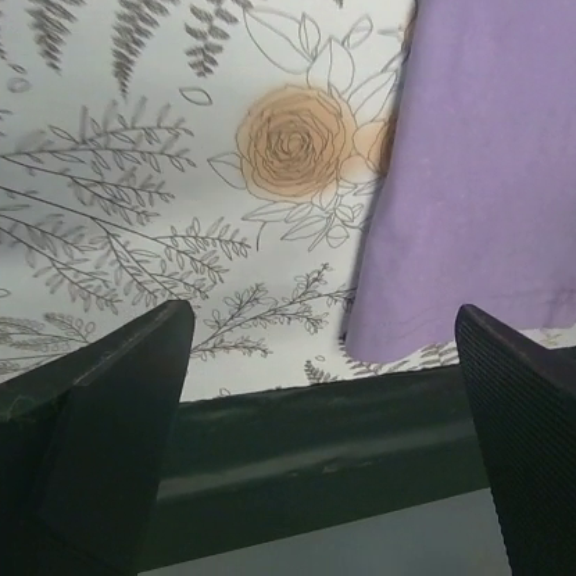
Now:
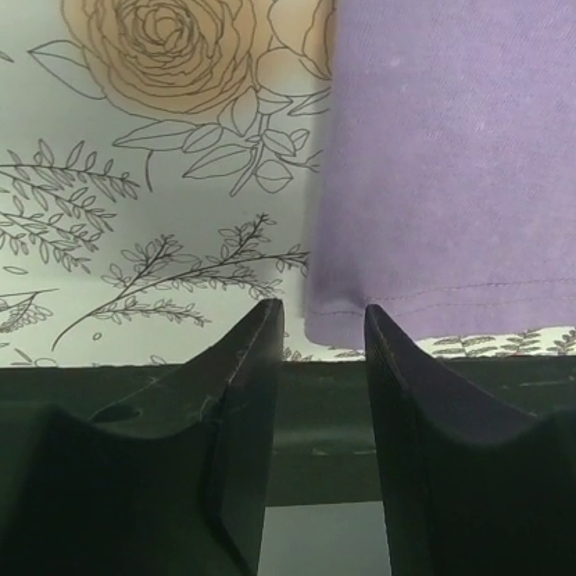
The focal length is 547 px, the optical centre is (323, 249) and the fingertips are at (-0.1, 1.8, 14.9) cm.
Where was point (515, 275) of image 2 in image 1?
[476, 294]
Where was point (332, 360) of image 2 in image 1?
[351, 378]
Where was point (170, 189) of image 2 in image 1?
[270, 248]
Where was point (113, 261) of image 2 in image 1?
[216, 307]
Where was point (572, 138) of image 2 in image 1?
[510, 201]
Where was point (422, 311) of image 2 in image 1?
[420, 327]
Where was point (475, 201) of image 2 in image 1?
[456, 244]
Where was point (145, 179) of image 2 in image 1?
[255, 242]
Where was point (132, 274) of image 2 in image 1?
[226, 316]
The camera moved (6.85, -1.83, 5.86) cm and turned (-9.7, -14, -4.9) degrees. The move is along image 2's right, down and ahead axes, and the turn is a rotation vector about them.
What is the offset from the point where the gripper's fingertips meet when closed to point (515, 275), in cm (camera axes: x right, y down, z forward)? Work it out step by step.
Same point in image 1: (476, 294)
Lens distortion: small
Corrected for the turn = (476, 294) rotated by (9.7, 14, 4.9) degrees = (633, 221)
Shift in x = 633 − 515 = 118 px
Pixels from centre = 633 − 323 = 310 px
Depth = (focal length × move right − pixels from centre × move ahead) ÷ shift = (547 × 6.85 − 310 × 5.86) ÷ 118 = (3746.95 − 1816.6) ÷ 118 = 1930.35 ÷ 118 = 16.4 cm
Right of the camera = (x − centre x) × depth ÷ focal length = (515 − 323) × 16.4 ÷ 547 = 5.8 cm
Down from the camera = (y − centre y) × depth ÷ focal length = (275 − 249) × 16.4 ÷ 547 = 0.8 cm
From the fingertips = (right, down, depth) − fingertips = (5.8, 0.8, 16.4) − (-0.1, 1.8, 14.9) = (5.9, -1.0, 1.5) cm
Would the fingertips close on that exact spot? no
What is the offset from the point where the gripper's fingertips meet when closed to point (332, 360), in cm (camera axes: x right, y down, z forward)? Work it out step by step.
Same point in image 1: (351, 378)
Lens distortion: small
Corrected for the turn = (351, 378) rotated by (9.7, 14, 4.9) degrees = (480, 294)
Shift in x = 480 − 332 = 148 px
Pixels from centre = 480 − 323 = 157 px
Depth = (focal length × move right − pixels from centre × move ahead) ÷ shift = (547 × 6.85 − 157 × 5.86) ÷ 148 = (3746.95 − 920.02) ÷ 148 = 2826.93 ÷ 148 = 19.1 cm
Right of the camera = (x − centre x) × depth ÷ focal length = (332 − 323) × 19.1 ÷ 547 = 0.3 cm
Down from the camera = (y − centre y) × depth ÷ focal length = (360 − 249) × 19.1 ÷ 547 = 3.9 cm
From the fingertips = (right, down, depth) − fingertips = (0.3, 3.9, 19.1) − (-0.1, 1.8, 14.9) = (0.4, 2.1, 4.2) cm
Would the fingertips close on that exact spot? no
